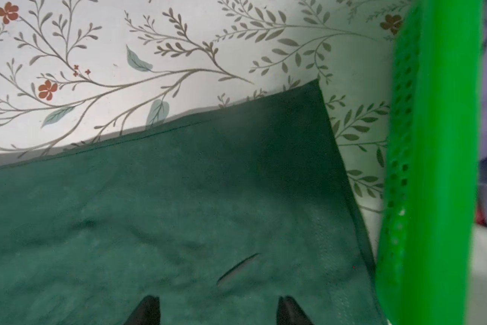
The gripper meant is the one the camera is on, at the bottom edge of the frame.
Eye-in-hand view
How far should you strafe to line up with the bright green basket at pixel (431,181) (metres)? right by 0.063
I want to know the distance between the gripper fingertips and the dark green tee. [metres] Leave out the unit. 0.167
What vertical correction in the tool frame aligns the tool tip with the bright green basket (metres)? up by 0.050
